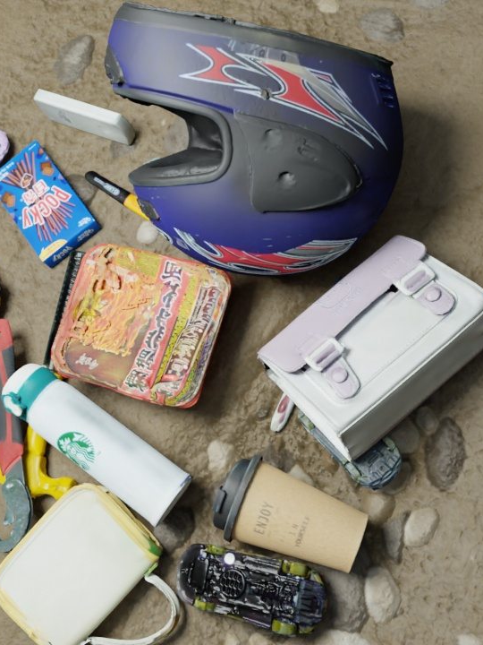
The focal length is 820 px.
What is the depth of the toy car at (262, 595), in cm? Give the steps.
Edges: (177, 575), (327, 606)
Physical size parallel to the image plane ≈ 15.6 cm
Apparent size = √((327 - 177)² + (606 - 575)²) = 153 px
Depth = focal length × physical size / apparent size = 820 × 15.6 / 153 = 83.6 cm
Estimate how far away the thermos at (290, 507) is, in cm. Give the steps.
Edges: (217, 490), (364, 534)
Physical size parallel to the image plane ≈ 15.3 cm
Apparent size = √((364 - 217)² + (534 - 490)²) = 153 px
Depth = focal length × physical size / apparent size = 820 × 15.3 / 153 = 82.0 cm
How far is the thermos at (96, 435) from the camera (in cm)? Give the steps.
Edges: (12, 373), (176, 502)
Physical size parallel to the image plane ≈ 22.7 cm
Apparent size = √((176 - 12)² + (502 - 373)²) = 209 px
Depth = focal length × physical size / apparent size = 820 × 22.7 / 209 = 89.1 cm
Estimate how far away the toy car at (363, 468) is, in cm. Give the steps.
Edges: (302, 425), (400, 454)
Physical size parallel to the image plane ≈ 10.6 cm
Apparent size = √((400 - 302)² + (454 - 425)²) = 102 px
Depth = focal length × physical size / apparent size = 820 × 10.6 / 102 = 85.2 cm
